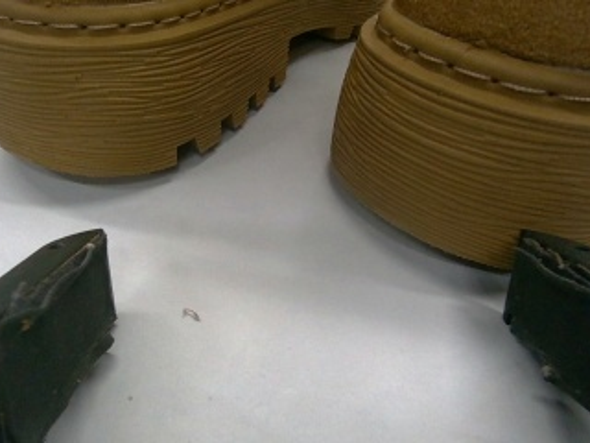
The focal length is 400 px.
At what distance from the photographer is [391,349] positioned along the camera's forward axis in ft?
0.317

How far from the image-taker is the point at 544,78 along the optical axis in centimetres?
8.3

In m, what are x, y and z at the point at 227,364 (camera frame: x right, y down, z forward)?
(-0.016, 0.033, 0.091)

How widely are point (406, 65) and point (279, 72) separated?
8.1 cm

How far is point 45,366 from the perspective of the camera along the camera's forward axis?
6.0 cm

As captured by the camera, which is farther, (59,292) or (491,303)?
(491,303)

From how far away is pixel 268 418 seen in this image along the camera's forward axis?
0.084m

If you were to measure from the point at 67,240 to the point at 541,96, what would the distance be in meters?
0.099

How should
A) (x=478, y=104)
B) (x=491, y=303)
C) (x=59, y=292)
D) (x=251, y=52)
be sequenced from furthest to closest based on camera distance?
(x=251, y=52), (x=491, y=303), (x=478, y=104), (x=59, y=292)

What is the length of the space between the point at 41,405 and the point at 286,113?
0.131 meters

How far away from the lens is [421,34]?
3.69 inches

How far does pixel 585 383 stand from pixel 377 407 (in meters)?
0.038

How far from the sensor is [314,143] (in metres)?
0.150

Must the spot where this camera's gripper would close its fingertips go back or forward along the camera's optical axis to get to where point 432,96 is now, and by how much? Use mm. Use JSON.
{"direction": "back", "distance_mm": 22}

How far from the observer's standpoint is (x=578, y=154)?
0.087 metres

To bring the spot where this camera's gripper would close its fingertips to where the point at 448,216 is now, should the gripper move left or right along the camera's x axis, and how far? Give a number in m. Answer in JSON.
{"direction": "right", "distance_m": 0.036}

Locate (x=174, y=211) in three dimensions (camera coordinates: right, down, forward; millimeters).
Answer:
(-37, -3, 122)

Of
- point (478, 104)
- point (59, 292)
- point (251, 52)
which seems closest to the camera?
point (59, 292)

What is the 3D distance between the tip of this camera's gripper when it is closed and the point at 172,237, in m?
0.038

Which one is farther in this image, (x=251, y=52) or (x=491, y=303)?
(x=251, y=52)

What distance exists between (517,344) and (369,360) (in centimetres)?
3.5

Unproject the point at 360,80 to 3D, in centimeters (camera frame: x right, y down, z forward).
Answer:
(1.7, -3.7, 10.7)

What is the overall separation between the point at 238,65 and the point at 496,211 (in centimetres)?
9.0

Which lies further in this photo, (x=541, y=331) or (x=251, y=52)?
(x=251, y=52)

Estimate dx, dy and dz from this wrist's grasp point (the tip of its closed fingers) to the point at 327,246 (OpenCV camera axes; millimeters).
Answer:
(7, -1, 4)

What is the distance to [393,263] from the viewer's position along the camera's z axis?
0.114 meters

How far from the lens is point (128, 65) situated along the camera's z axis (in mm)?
101
